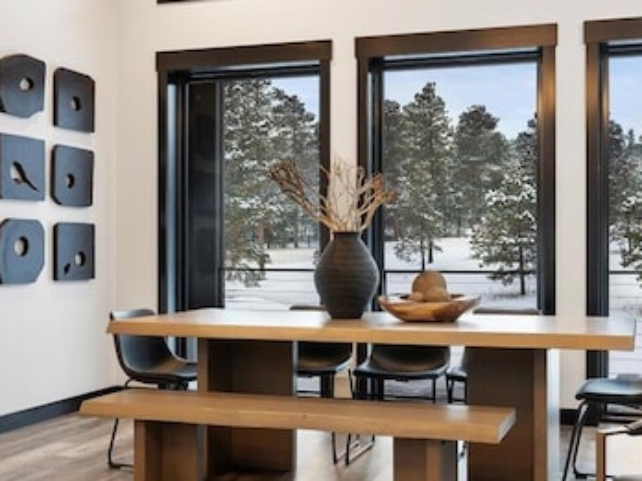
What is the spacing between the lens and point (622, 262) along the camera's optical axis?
206 inches

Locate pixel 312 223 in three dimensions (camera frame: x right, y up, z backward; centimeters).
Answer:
(-5, 12, -604)

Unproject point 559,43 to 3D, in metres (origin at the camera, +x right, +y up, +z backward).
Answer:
(1.50, 1.24, -5.26)

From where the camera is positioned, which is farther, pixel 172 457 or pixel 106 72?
pixel 106 72

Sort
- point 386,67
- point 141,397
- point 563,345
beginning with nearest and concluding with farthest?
point 563,345, point 141,397, point 386,67

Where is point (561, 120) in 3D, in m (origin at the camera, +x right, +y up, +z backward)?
(1.51, 0.75, -5.26)

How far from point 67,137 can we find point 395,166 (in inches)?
86.4

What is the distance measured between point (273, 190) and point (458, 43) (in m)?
1.69

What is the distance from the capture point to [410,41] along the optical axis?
5593 millimetres

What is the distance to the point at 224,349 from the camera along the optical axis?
165 inches

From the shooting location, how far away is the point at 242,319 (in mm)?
3950

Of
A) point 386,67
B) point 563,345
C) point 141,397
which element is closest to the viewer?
point 563,345

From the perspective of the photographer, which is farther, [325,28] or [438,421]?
[325,28]

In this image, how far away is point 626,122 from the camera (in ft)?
17.2

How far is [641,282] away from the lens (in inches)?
204

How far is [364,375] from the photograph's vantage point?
15.6 feet

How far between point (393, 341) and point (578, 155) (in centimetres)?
245

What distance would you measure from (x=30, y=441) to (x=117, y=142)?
7.61 ft

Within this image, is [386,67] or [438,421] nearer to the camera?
[438,421]

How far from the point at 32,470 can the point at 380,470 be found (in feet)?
5.63

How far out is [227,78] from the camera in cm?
630

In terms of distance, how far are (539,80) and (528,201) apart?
781mm

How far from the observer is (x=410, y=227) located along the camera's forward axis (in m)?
5.77
